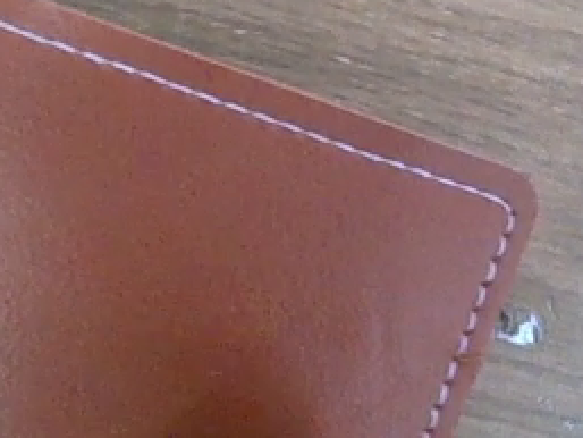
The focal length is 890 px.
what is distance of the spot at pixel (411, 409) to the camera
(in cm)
about 9.8 centimeters

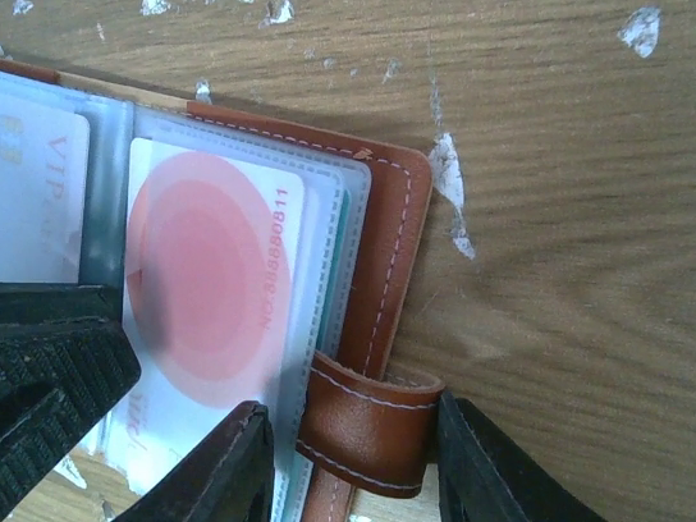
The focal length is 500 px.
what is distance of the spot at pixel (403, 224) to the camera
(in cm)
about 9.4 centimeters

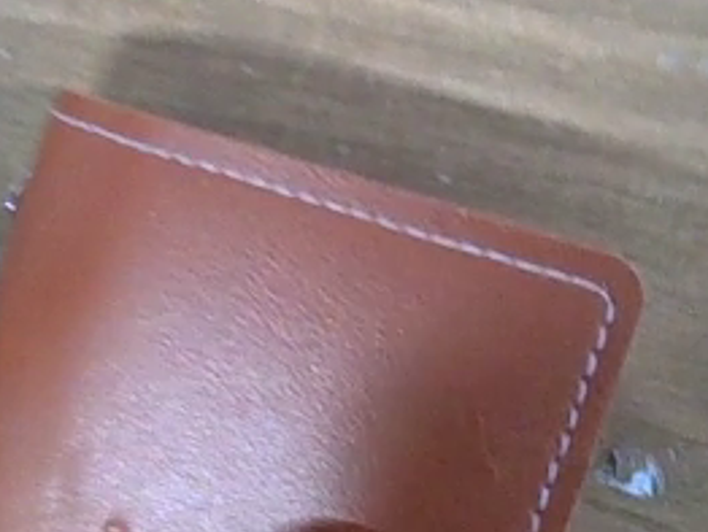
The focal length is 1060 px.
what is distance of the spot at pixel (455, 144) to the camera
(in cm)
about 13.2 centimeters

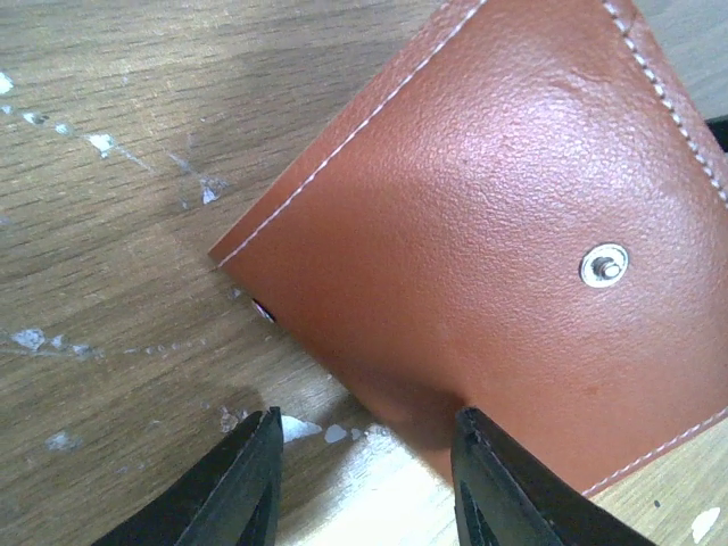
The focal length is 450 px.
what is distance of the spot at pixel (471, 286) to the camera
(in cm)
about 8.7 centimeters

